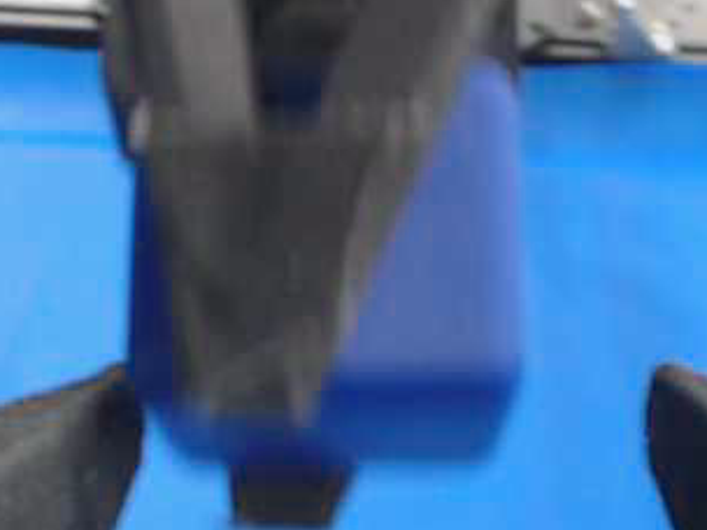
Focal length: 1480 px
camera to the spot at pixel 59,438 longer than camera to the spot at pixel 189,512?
no
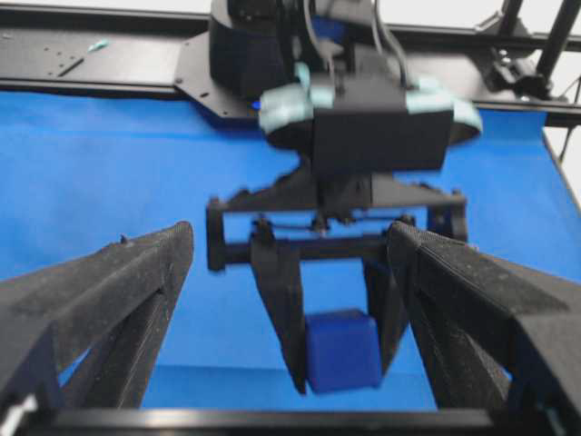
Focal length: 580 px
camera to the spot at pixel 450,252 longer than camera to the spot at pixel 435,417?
yes
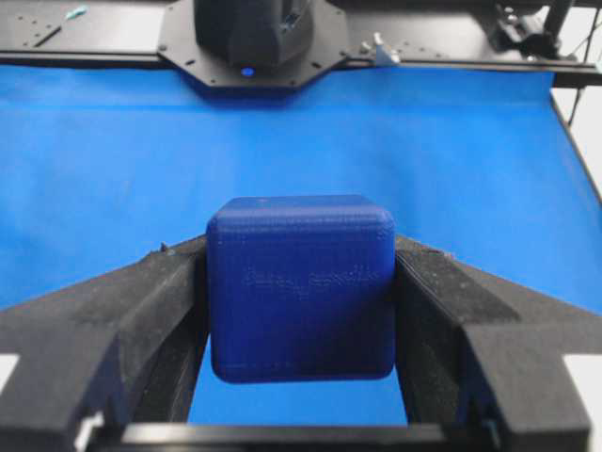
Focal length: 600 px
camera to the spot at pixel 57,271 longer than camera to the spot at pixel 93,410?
yes
